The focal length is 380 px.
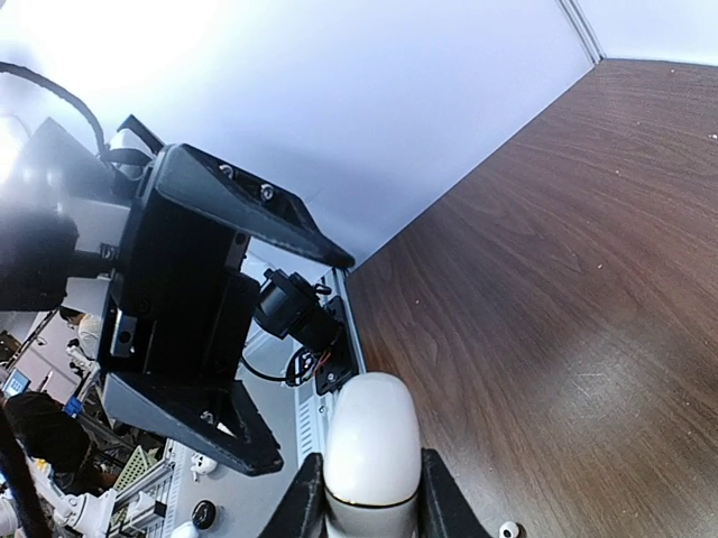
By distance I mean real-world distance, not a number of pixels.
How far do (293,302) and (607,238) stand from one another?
39.0 cm

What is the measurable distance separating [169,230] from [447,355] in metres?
0.335

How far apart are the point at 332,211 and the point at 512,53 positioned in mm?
476

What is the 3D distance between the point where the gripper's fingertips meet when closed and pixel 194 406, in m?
0.094

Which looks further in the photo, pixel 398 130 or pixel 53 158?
pixel 398 130

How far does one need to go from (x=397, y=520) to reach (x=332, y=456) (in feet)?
0.064

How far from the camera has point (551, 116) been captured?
0.589 m

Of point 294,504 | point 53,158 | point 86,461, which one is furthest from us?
point 86,461

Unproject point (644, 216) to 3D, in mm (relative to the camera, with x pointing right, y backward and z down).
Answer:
(296, -325, -52)

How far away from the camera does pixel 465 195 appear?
2.006 ft

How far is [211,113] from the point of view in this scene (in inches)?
23.43

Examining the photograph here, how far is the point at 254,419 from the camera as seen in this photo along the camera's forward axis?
13.9 cm

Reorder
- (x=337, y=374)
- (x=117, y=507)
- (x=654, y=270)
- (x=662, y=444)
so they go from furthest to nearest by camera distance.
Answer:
(x=117, y=507)
(x=337, y=374)
(x=654, y=270)
(x=662, y=444)

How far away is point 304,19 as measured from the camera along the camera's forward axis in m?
0.550

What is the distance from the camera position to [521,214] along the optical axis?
1.569 ft

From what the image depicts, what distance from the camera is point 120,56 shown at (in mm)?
510

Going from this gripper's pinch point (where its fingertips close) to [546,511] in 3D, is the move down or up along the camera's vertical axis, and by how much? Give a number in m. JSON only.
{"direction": "down", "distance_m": 0.127}

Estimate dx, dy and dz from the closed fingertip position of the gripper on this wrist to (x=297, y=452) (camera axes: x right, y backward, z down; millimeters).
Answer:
(-88, -359, 187)

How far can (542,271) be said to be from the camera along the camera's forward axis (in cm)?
38.8

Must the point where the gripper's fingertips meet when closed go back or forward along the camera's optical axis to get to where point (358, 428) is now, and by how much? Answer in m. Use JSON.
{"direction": "back", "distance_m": 0.017}

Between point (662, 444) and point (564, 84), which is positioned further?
point (564, 84)

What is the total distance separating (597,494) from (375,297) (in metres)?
0.431

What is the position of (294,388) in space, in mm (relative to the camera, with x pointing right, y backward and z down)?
(-107, -559, 187)

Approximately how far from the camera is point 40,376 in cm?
258.7

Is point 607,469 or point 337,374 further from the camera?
point 337,374

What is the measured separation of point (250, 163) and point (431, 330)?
1.417ft

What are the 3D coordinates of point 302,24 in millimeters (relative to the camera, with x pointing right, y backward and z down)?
(-105, -553, -413)
